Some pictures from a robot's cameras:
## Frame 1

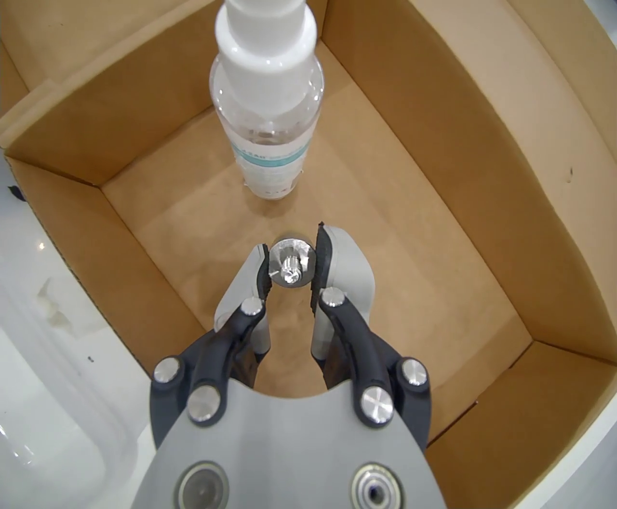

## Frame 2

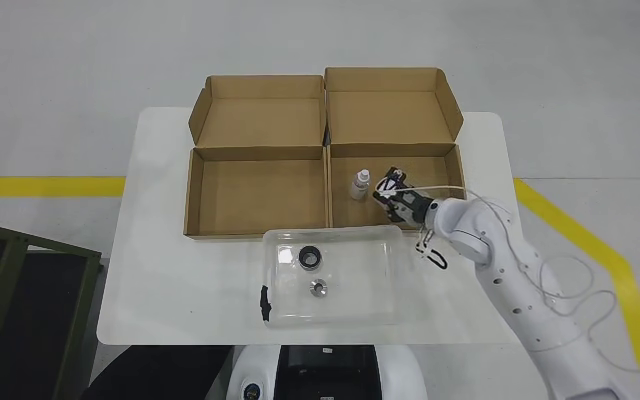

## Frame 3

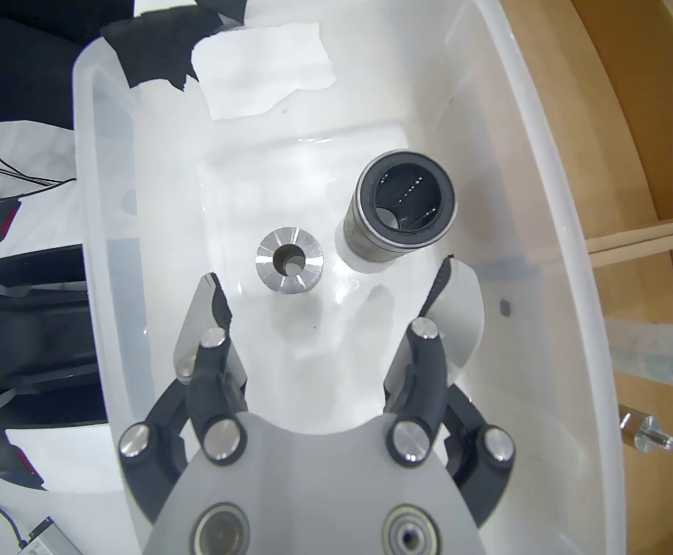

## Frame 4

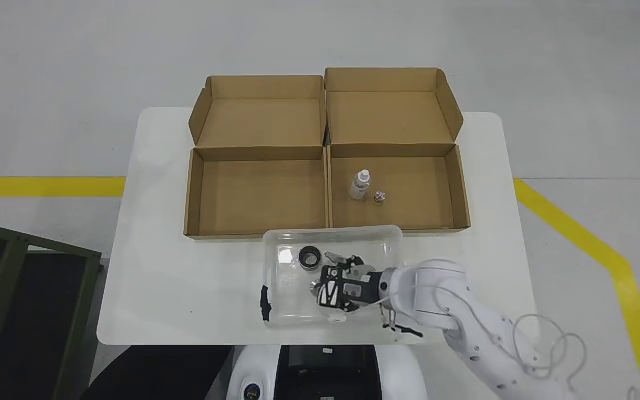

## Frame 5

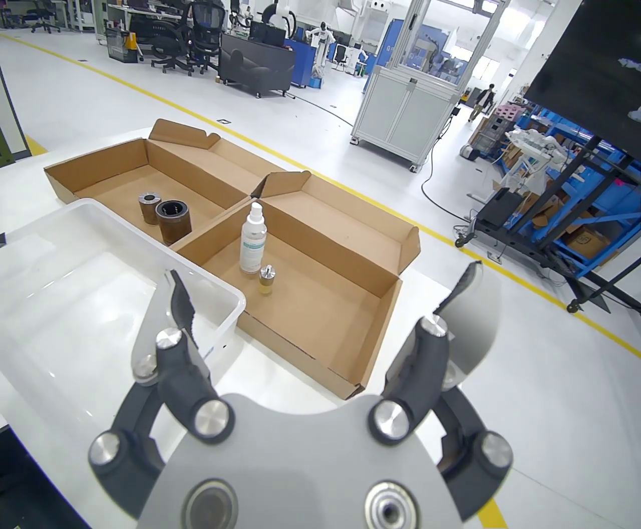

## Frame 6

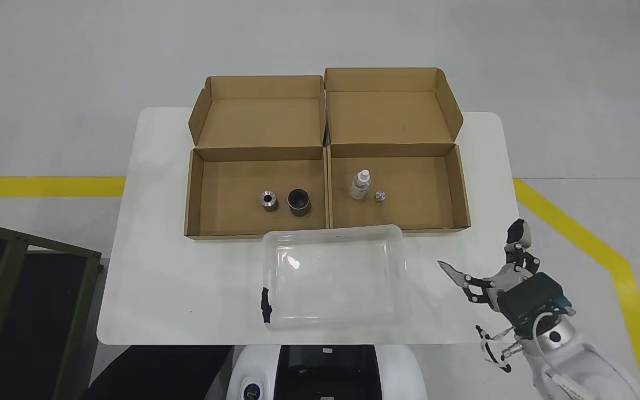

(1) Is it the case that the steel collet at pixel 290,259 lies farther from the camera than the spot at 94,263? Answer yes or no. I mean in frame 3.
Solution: yes
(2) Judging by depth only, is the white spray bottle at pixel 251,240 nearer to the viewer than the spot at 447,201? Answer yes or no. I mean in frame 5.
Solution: yes
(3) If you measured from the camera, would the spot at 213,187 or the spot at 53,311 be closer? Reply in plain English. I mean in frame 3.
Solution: The spot at 213,187 sits closer.
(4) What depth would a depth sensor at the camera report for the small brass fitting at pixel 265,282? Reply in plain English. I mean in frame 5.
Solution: 395 mm from the camera.
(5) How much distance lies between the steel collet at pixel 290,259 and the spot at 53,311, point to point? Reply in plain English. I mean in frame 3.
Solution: It comes to 605 mm.
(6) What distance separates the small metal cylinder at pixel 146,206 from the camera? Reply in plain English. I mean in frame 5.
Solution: It's 428 mm away.
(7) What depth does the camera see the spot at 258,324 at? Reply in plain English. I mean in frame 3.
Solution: 186 mm or so.
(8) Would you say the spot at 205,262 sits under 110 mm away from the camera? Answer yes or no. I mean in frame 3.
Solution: no
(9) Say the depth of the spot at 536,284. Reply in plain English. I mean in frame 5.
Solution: Maybe 1736 mm.
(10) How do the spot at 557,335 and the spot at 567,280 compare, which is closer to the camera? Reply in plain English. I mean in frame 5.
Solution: Closer: the spot at 557,335
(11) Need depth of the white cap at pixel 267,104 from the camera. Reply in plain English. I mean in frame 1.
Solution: Around 67 mm.
